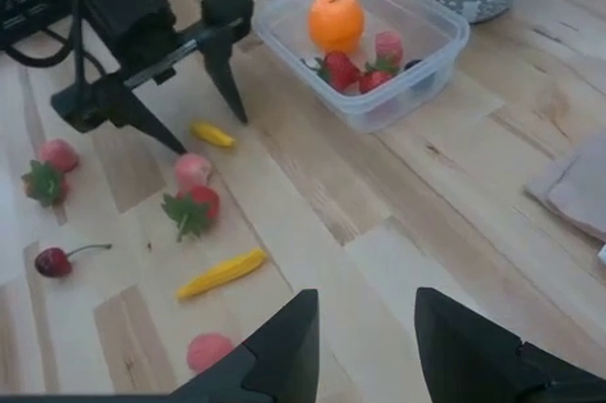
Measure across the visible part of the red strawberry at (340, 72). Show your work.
Physical span ≈ 3.2 cm
Opposite edges: (325, 57), (352, 84)
Apparent span = √((352 − 325)² + (84 − 57)²) = 38 px
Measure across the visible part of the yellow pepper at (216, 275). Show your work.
Physical span ≈ 6.7 cm
Opposite edges: (177, 292), (265, 255)
Apparent span = √((265 − 177)² + (292 − 255)²) = 95 px
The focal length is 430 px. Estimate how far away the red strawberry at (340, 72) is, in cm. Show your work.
Distance from the camera = focal length × physical span ÷ apparent span = 430 × 3.2 ÷ 38 = 36.2 cm
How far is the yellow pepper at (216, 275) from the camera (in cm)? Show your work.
Distance from the camera = focal length × physical span ÷ apparent span = 430 × 6.7 ÷ 95 = 30.3 cm
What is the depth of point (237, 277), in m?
0.30
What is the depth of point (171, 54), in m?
0.35
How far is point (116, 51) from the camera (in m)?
0.34
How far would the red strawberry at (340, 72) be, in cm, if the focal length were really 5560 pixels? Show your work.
Distance from the camera = focal length × physical span ÷ apparent span = 5560 × 3.2 ÷ 38 = 468.2 cm
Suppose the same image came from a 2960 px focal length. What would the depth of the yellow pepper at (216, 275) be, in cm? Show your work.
Distance from the camera = focal length × physical span ÷ apparent span = 2960 × 6.7 ÷ 95 = 208.8 cm
